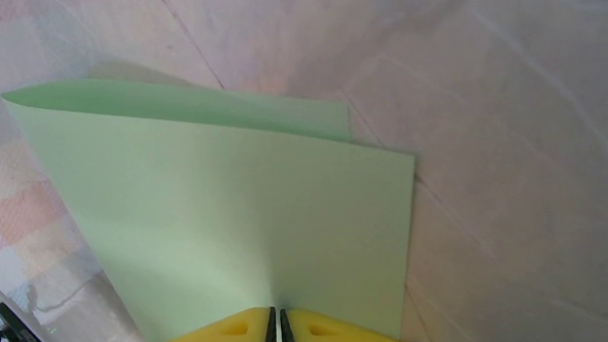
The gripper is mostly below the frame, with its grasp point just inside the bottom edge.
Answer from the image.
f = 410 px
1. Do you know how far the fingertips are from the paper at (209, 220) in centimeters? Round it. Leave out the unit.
3
